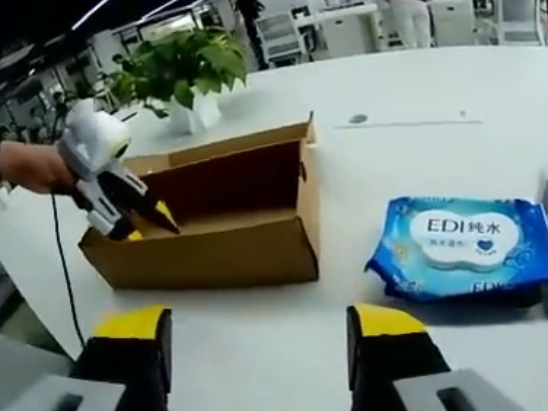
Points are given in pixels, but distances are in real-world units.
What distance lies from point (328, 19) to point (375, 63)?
7.654 feet

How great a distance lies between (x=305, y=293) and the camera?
0.989 feet

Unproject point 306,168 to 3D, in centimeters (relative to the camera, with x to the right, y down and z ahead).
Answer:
(3.7, -4.1, 34.3)

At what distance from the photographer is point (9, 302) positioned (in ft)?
5.577

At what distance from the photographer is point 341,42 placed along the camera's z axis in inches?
111.72

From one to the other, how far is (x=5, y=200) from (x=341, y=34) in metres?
3.163

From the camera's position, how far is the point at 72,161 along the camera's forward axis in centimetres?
28.9

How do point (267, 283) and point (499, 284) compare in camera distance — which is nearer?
point (499, 284)

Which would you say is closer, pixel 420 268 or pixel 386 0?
pixel 420 268

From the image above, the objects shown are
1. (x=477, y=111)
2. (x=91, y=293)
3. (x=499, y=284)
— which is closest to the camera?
(x=499, y=284)

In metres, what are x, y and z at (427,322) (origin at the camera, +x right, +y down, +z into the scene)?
(0.133, 0.104, 0.229)

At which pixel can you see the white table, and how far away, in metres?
(490,130), 0.415 metres

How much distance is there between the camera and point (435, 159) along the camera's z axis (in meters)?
0.407

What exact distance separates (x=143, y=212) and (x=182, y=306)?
136 mm

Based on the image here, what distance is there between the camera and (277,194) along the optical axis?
43.5cm

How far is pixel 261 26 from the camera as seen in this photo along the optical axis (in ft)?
9.799

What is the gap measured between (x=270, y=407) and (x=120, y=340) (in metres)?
0.184

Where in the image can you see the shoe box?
[213,226]

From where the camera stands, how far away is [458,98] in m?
0.536
